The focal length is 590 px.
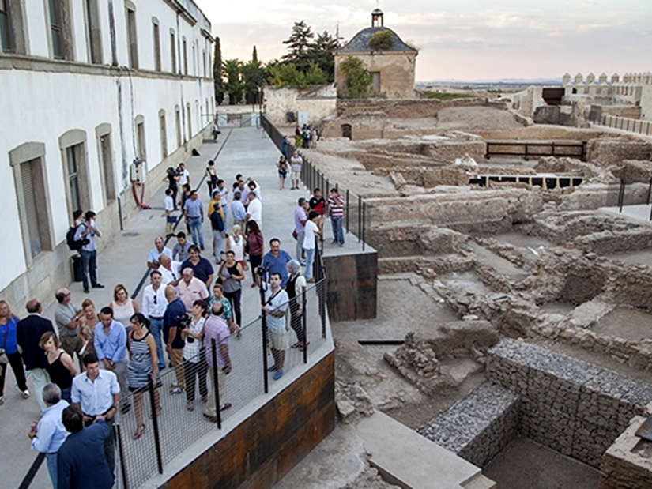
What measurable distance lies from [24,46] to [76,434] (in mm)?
7172

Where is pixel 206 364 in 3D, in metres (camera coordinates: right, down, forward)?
(-1.38, 1.39, 6.79)

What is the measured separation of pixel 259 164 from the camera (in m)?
25.5

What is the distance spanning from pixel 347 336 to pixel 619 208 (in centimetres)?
1196

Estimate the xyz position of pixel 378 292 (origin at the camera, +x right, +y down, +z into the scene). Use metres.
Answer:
(1.41, 1.30, 16.07)

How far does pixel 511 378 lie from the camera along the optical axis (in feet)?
36.5

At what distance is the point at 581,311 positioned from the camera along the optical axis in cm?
1362

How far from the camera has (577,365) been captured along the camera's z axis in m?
11.0

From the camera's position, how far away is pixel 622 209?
1999 cm

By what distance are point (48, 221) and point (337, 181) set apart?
15.4m

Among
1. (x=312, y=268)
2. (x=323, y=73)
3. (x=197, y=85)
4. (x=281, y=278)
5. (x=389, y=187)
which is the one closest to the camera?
(x=281, y=278)

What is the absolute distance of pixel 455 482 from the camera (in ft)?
26.0

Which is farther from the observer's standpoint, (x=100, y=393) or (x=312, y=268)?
(x=312, y=268)

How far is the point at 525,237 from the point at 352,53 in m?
34.4

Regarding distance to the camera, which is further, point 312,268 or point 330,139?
point 330,139

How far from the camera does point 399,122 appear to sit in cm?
4576

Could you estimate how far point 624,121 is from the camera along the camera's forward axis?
38219 millimetres

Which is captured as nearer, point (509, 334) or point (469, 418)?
point (469, 418)

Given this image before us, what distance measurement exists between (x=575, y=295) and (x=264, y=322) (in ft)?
37.1

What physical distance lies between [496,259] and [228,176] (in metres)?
10.1

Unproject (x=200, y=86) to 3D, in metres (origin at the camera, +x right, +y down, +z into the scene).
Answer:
(-7.63, -9.58, 35.69)

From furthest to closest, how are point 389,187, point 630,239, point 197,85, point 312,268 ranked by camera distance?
1. point 197,85
2. point 389,187
3. point 630,239
4. point 312,268

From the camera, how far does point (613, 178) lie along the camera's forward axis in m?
26.6
